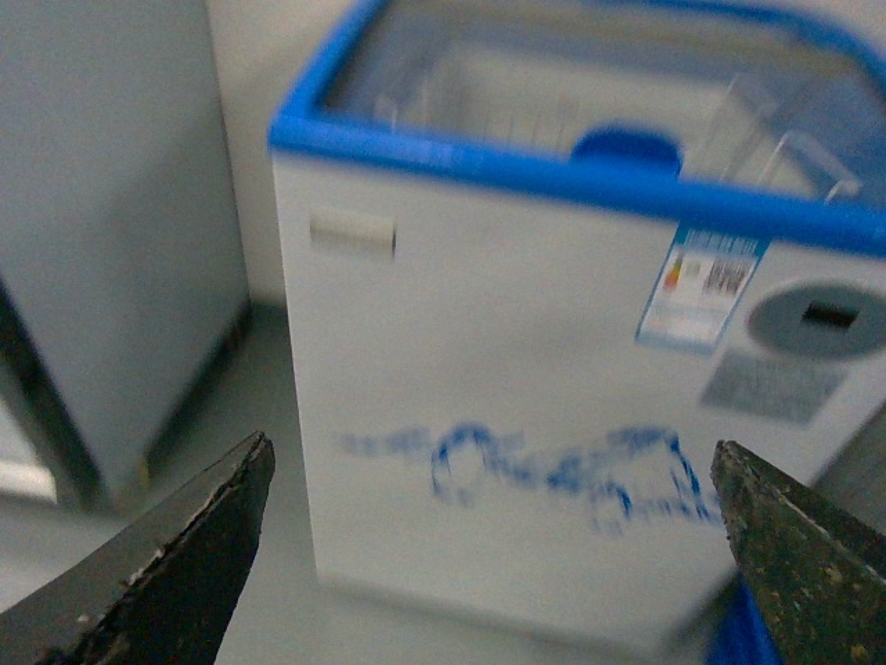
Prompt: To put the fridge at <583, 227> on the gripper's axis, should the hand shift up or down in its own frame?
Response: Down

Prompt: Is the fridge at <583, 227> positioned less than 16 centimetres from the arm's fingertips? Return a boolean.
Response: False

